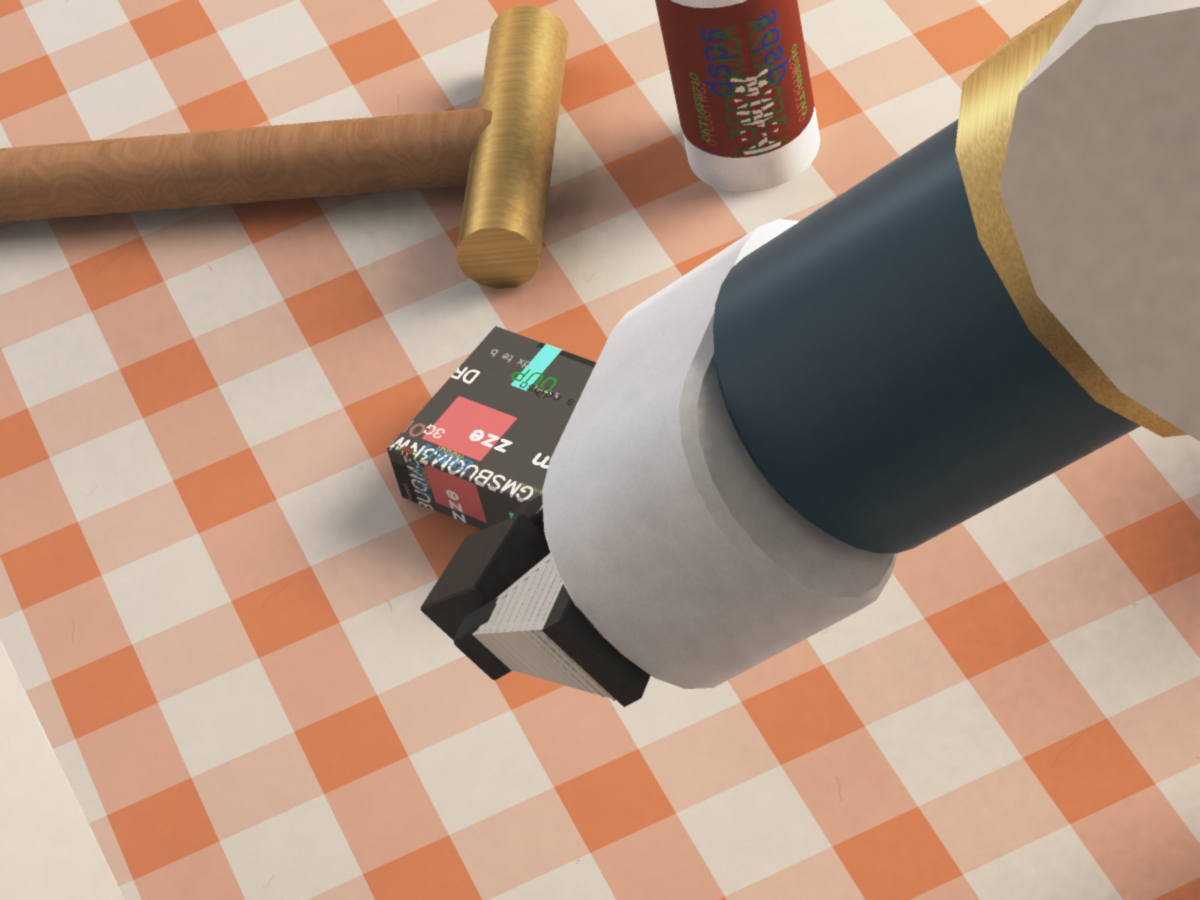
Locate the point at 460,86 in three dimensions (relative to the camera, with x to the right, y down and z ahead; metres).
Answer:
(-0.048, -0.125, 1.101)

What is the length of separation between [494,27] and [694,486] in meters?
0.52

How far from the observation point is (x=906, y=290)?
56.8 cm

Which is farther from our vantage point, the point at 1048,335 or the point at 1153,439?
the point at 1153,439

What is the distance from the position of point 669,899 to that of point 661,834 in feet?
0.07

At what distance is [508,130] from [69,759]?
10.12 inches

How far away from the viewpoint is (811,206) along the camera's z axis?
1.03 m

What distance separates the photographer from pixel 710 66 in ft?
3.29

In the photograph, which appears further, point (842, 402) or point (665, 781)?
point (665, 781)

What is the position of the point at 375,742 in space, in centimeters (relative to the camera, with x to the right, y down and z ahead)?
(-6.4, 8.3, 90.6)

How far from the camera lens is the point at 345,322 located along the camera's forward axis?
3.376ft

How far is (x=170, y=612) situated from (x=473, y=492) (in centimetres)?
9.8

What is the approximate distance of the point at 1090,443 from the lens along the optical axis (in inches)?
22.80

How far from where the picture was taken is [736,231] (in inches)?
40.41

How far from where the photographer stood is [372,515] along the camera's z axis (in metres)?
0.97

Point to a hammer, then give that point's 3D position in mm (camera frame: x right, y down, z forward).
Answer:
[343,159], at (-84, -96, 1053)

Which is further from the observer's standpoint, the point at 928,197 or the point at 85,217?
the point at 85,217

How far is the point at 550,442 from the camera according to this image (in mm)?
943
